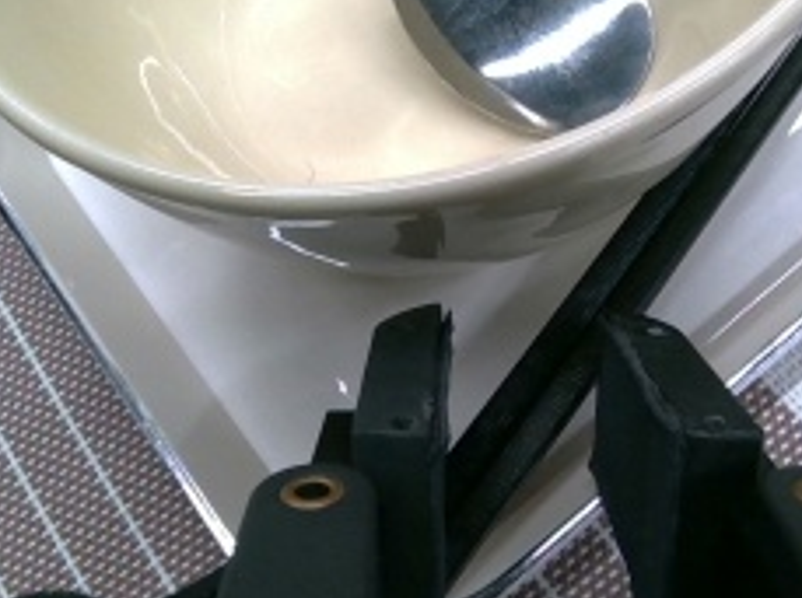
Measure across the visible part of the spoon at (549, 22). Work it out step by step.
True size ≈ 4.1 cm
Opposite edges: (404, 22), (649, 22)
Apparent size = 649 − 404 = 245 px
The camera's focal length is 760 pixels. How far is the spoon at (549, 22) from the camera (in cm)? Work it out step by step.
Distance from the camera = focal length × true size ÷ apparent size = 760 × 4.1 ÷ 245 = 12.7 cm
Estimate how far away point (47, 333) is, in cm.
14.8
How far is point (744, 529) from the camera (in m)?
0.072
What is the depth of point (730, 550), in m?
0.074
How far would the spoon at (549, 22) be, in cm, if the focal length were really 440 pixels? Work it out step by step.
Distance from the camera = focal length × true size ÷ apparent size = 440 × 4.1 ÷ 245 = 7.4 cm
